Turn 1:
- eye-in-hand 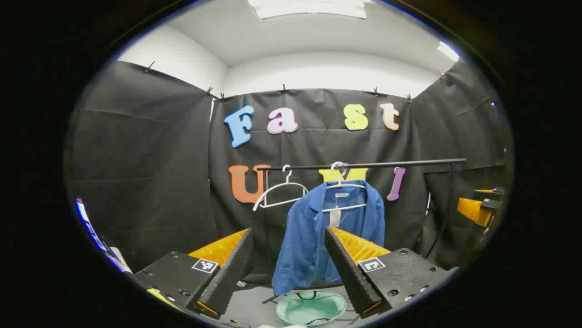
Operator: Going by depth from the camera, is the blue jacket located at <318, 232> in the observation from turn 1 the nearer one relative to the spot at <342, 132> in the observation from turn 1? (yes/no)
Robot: yes
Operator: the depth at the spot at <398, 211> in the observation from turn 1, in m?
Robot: About 0.772m.
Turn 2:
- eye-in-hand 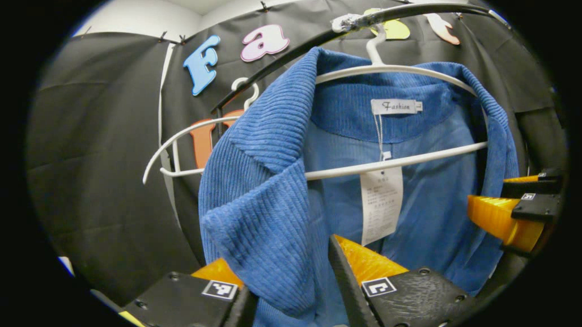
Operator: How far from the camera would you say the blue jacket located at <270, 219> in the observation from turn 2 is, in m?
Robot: The blue jacket located at <270, 219> in the observation from turn 2 sits about 0.089m away.
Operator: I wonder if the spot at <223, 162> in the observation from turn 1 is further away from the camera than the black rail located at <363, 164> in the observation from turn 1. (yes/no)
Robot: yes
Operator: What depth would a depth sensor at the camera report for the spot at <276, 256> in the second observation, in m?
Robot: Around 0.081m.
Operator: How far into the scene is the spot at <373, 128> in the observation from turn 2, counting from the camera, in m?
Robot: I'd say 0.136m.
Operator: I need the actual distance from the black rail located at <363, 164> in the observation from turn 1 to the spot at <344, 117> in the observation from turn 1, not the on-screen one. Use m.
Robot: It comes to 0.638m.
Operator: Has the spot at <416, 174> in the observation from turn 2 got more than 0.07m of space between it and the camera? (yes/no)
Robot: yes
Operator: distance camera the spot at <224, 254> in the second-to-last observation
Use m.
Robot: It's about 0.089m away.
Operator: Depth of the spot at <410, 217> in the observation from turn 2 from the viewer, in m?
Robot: The camera is 0.147m from the spot at <410, 217> in the observation from turn 2.
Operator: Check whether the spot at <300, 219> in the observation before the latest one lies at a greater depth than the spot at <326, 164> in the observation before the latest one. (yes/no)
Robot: no
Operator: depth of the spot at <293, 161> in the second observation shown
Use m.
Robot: The spot at <293, 161> in the second observation shown sits about 0.102m away.
